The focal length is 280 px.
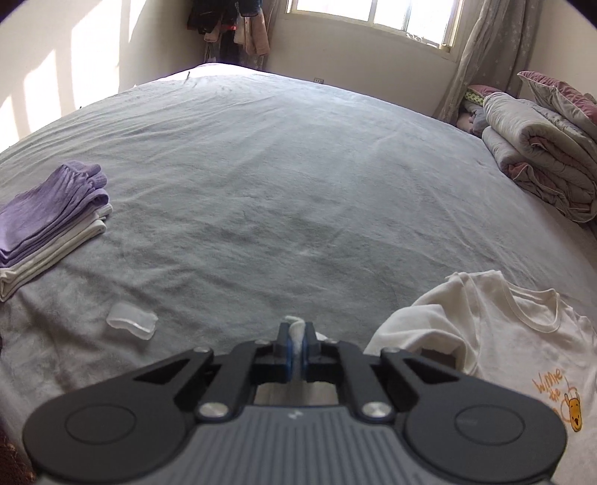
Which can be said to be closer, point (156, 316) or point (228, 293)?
point (156, 316)

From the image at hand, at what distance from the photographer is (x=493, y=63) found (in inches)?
53.20

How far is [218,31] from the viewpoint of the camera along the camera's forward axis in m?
1.55

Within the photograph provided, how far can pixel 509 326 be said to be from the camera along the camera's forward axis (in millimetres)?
264

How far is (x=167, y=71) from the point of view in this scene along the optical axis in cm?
162.7

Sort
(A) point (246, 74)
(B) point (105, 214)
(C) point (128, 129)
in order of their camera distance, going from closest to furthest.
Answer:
(B) point (105, 214) → (C) point (128, 129) → (A) point (246, 74)

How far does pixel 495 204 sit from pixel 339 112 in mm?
533

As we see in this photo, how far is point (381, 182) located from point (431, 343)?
33.9 cm

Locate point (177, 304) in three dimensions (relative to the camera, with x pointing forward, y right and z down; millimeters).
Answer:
(226, -101, 36)

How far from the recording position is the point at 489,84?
150.6cm

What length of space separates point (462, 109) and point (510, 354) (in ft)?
7.28

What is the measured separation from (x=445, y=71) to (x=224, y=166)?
230.0 centimetres

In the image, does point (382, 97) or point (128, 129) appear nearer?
point (128, 129)

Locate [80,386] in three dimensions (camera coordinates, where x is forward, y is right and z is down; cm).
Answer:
(15.0, -16.4, 9.5)

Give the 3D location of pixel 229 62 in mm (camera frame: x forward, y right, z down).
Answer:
(1909, -561, -1726)

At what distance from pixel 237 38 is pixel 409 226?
2.24 metres

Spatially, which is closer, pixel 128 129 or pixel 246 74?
pixel 128 129

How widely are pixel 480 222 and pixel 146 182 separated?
0.57m

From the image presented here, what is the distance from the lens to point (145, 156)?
41.2 centimetres

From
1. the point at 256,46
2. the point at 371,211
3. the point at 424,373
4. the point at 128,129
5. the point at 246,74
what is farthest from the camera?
the point at 256,46

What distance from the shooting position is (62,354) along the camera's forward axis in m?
0.16

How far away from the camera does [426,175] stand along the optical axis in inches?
20.80

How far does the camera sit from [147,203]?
0.32 m
